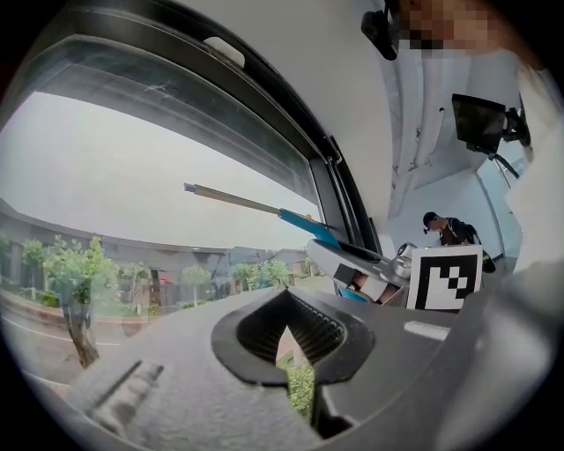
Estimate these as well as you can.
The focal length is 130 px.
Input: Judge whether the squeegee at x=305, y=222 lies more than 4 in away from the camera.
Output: Yes
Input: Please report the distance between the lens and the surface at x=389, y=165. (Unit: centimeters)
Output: Approximately 64 cm
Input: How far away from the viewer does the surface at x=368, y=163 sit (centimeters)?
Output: Approximately 63 cm
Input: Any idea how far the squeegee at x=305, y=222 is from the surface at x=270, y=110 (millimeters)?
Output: Approximately 292 mm
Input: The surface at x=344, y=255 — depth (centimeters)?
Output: Approximately 13 cm
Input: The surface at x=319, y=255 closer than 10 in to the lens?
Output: Yes
